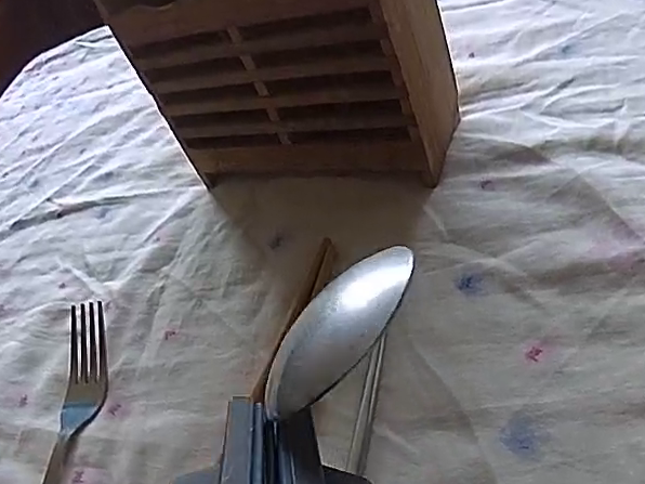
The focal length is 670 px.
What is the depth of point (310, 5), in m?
0.268
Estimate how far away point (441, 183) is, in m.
0.310
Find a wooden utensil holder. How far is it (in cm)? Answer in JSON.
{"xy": [308, 60], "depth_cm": 29.2}
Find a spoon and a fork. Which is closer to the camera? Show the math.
Spoon: at (351, 314), depth ≈ 11.1 cm
Fork: at (86, 392), depth ≈ 30.1 cm
Comparison: 11.1 < 30.1
Closer: spoon
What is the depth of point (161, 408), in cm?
27.7
